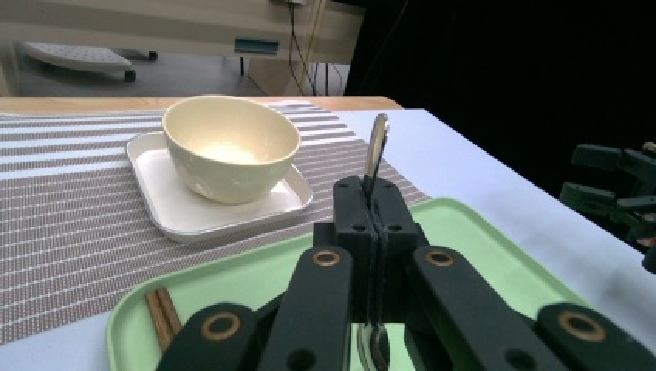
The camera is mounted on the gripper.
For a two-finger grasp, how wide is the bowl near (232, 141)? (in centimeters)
roughly 11.1 centimeters
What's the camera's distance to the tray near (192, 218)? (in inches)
roughly 11.3 inches
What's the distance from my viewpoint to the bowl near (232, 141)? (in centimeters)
roughly 35.2 centimeters
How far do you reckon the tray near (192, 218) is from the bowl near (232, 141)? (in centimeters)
roughly 10.0 centimeters
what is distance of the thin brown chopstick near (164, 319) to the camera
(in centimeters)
roughly 20.9 centimeters
